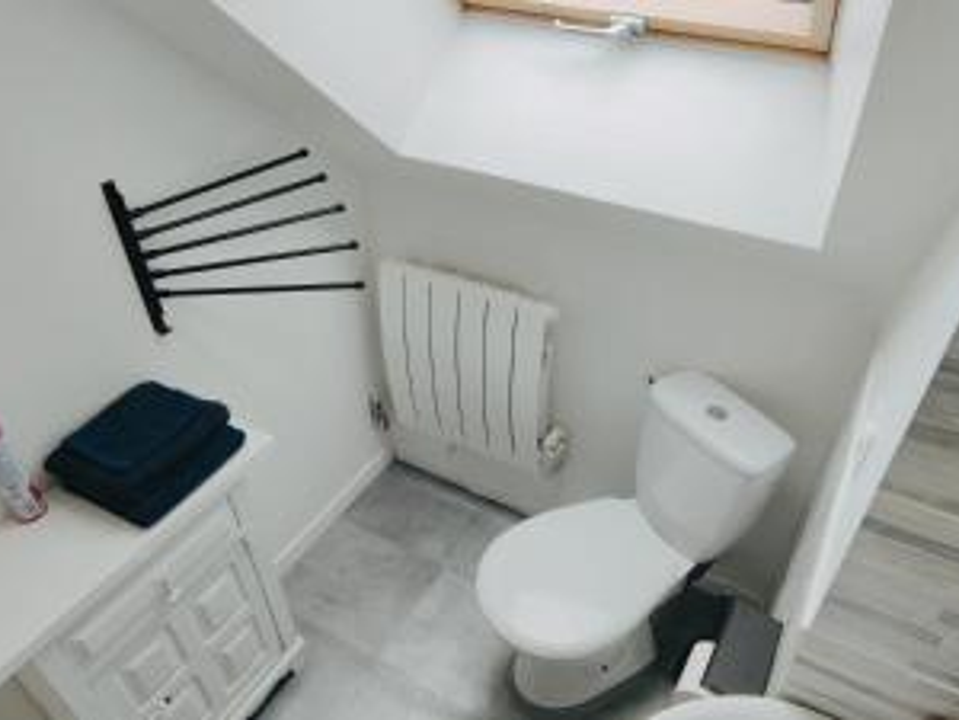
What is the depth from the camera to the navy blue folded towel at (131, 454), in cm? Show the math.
Edge pixels: (94, 505), (216, 400)
True span across the view ≈ 29.1 cm
Span in the image = sqrt((216 - 94)^2 + (505 - 400)^2) = 161 px
Focal length ≈ 750 px
Distance from the camera = focal length * true span / span in the image = 750 * 29.1 / 161 = 135.6 cm
